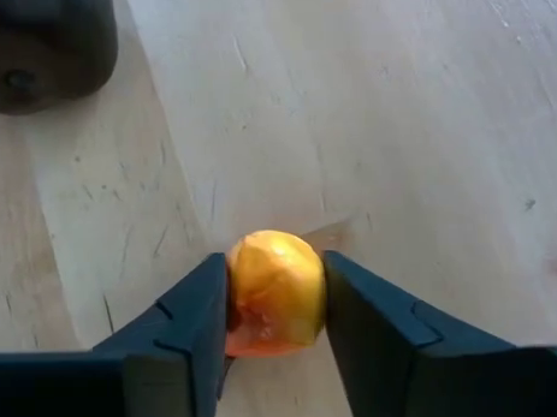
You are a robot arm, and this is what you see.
Check whether the spot at pixel 457,196 lies at a greater depth than the spot at pixel 4,99. Yes or no?
Answer: yes
i need the depth for the tiny orange fruit at 273,285
Give it in metres.
Answer: 0.093 m
What depth does the camera see the spot at pixel 490,69 at in metres?
Answer: 0.131 m
Is the spot at pixel 247,361 located more distant from the camera compared to the spot at pixel 393,397? Yes or no?
Answer: yes
Let me know the depth of the spot at pixel 285,404. Give it in metres.
Answer: 0.113 m
